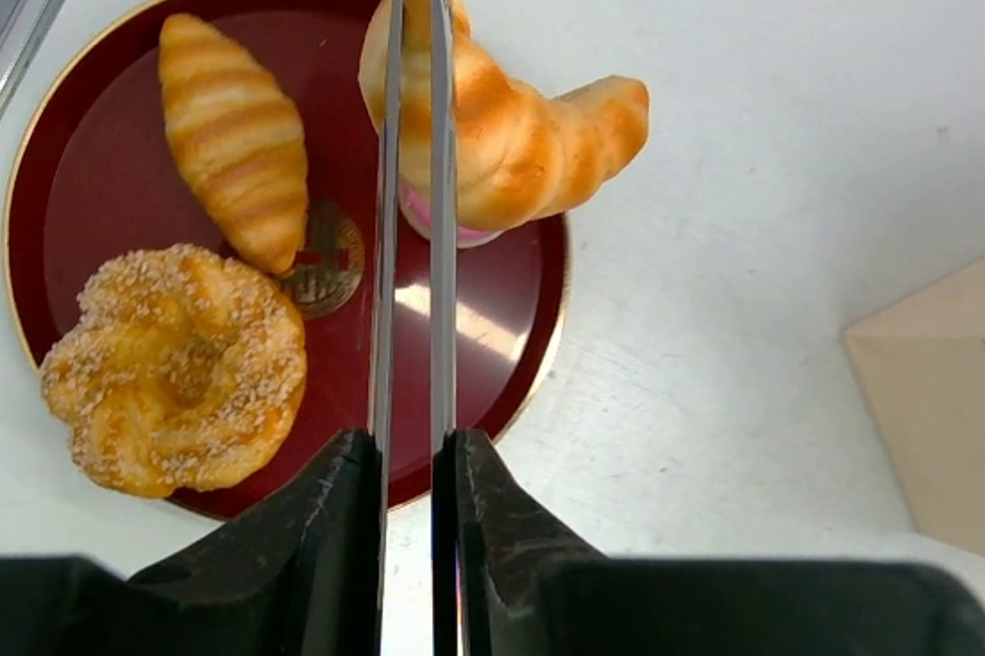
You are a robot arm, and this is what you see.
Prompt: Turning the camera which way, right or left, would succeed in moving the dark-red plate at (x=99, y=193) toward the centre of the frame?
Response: Left.

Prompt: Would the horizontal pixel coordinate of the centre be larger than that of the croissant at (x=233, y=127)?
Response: Yes.

